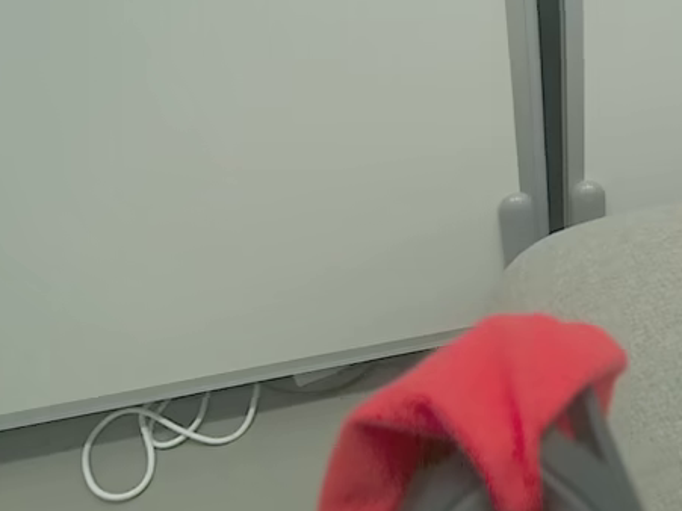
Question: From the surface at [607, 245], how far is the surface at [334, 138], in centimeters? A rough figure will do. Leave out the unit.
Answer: 37

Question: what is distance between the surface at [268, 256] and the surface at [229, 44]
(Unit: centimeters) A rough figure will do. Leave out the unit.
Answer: 22

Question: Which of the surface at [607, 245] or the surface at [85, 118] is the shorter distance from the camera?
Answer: surface at [607, 245]

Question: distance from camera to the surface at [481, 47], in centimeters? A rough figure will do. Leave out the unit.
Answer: 72

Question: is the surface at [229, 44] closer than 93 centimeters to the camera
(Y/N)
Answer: Y

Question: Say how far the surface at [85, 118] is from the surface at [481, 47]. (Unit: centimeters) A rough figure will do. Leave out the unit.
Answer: 37

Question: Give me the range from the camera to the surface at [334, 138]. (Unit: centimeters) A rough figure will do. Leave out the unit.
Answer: 76

